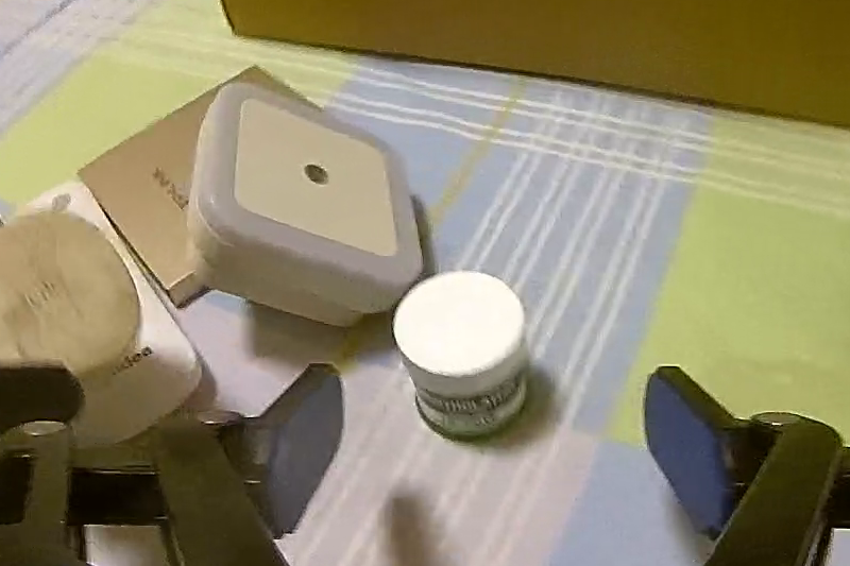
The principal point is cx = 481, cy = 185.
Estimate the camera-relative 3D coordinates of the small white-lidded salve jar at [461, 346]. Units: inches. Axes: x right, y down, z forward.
[-0.3, 1.4, 7.1]

